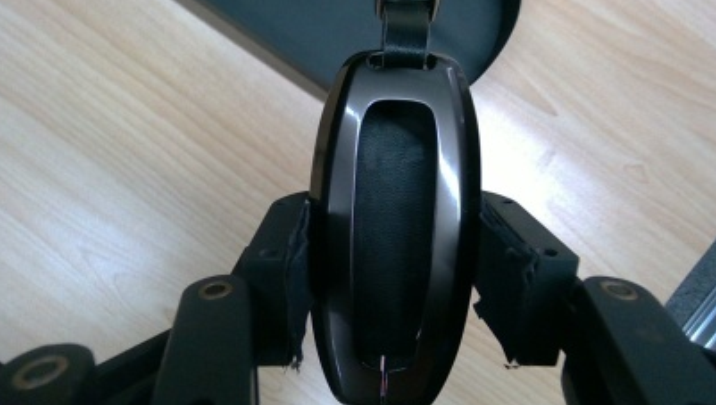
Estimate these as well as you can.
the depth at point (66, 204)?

~0.273 m

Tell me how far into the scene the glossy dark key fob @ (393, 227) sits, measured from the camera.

~0.089 m

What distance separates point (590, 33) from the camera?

~0.275 m

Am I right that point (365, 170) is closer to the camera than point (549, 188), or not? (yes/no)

Yes

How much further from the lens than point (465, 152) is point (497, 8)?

~0.185 m

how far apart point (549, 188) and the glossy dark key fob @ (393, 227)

~0.232 m

